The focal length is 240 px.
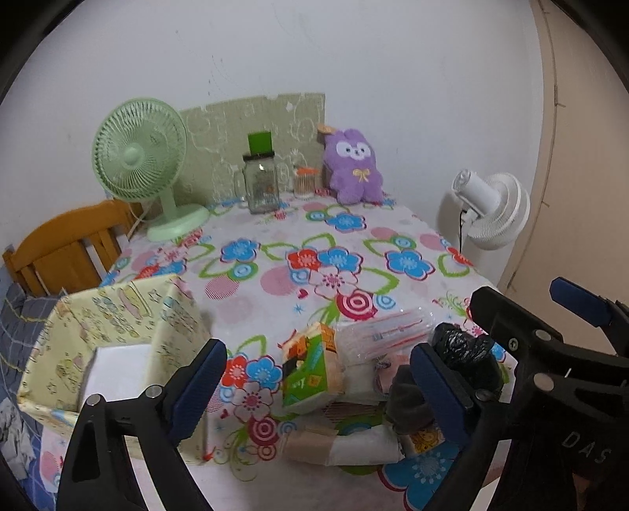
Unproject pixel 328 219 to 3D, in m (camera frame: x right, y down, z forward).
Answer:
(0.024, -0.114, 0.498)

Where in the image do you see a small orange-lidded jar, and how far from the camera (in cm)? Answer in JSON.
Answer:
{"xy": [305, 183], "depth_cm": 57.6}

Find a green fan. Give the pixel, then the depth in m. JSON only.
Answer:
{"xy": [142, 161], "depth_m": 0.320}

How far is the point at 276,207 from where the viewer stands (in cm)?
54.4

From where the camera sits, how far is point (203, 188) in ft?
1.943

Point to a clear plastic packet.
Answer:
[387, 334]

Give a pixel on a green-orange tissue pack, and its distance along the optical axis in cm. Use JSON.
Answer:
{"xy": [313, 370], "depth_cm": 18.3}

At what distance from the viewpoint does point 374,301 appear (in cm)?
30.2

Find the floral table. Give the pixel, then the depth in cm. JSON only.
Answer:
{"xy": [315, 244], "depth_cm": 41.9}

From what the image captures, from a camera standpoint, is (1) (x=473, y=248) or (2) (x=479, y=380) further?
(1) (x=473, y=248)

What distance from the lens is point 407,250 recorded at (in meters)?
0.397

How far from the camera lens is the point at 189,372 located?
3.20 inches

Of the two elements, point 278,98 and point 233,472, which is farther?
point 278,98

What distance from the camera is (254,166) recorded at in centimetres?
46.9

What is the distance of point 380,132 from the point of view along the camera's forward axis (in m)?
0.601

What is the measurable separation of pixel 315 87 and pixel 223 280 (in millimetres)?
537

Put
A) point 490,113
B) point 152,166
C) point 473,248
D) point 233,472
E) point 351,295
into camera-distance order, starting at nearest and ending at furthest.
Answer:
point 233,472, point 351,295, point 152,166, point 490,113, point 473,248

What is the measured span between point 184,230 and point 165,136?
0.221 metres

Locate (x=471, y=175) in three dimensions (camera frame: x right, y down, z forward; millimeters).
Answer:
(459, -295, 569)

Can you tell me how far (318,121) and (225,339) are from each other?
580 millimetres

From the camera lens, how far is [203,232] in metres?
0.483

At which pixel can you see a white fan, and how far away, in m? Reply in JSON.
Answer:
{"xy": [491, 208], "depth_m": 0.602}

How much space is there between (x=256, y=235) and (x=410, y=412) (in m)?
0.402
